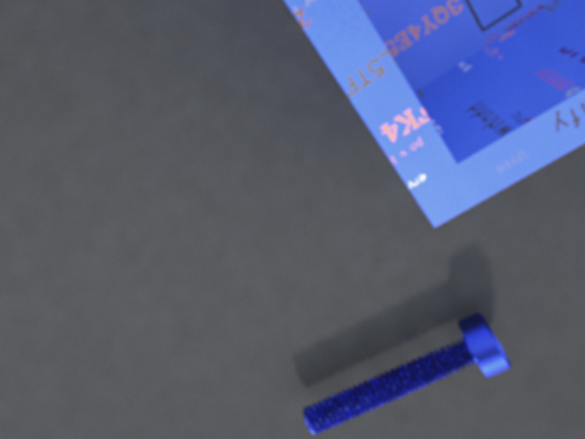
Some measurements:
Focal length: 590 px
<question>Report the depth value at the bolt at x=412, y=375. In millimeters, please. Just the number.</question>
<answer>118</answer>
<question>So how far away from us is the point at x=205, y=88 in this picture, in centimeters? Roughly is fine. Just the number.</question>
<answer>10</answer>
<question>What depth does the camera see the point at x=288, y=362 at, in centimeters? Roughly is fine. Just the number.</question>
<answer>12</answer>
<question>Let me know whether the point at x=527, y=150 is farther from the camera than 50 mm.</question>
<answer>Yes.</answer>
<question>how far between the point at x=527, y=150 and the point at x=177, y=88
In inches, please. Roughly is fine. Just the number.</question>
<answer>2</answer>
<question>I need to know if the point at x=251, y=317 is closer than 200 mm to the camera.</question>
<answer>Yes.</answer>
